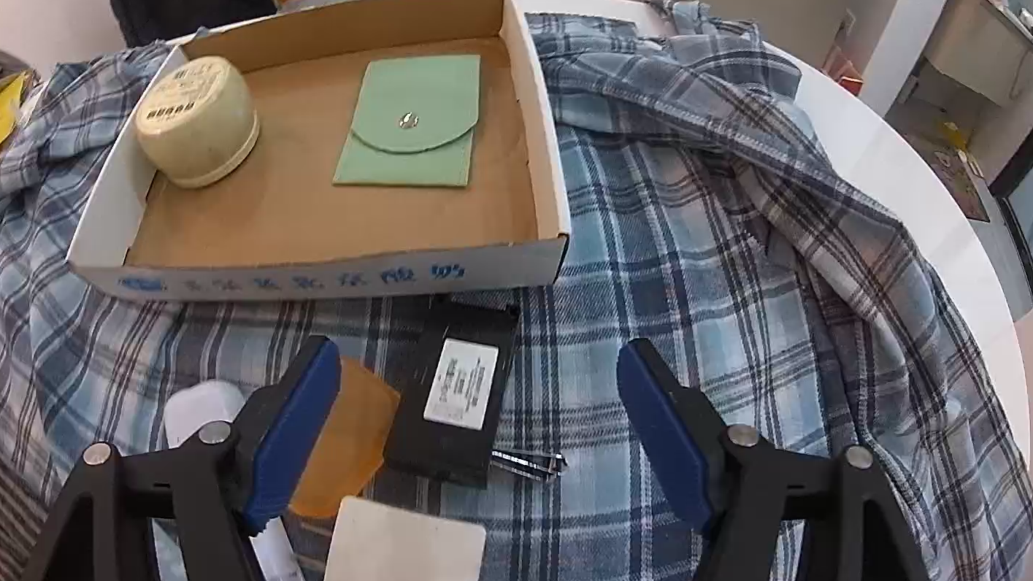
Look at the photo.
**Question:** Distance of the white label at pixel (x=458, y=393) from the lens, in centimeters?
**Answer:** 14.0 cm.

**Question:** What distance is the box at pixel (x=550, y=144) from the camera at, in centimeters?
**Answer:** 17.6 cm.

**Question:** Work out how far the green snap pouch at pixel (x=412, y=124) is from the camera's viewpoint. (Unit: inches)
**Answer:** 9.3 in.

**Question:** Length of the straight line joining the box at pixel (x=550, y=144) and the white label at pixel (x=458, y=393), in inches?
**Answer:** 4.0 in.

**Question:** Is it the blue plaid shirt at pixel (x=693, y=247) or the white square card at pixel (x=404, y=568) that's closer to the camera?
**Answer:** The white square card.

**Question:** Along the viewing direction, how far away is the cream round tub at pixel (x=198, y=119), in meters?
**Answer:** 0.198 m.

